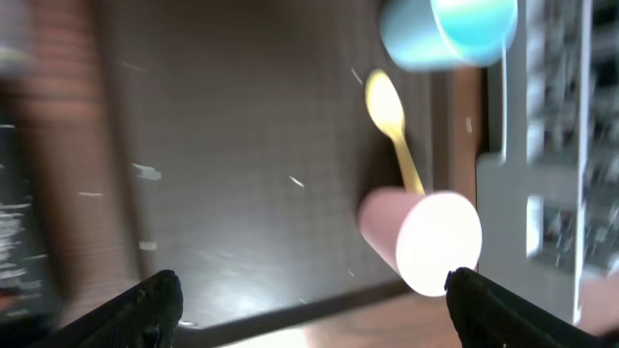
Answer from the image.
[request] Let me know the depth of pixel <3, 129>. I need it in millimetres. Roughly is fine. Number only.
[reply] 208
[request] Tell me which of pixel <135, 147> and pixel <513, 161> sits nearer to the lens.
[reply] pixel <135, 147>
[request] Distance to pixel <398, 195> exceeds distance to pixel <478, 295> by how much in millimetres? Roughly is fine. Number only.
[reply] 192
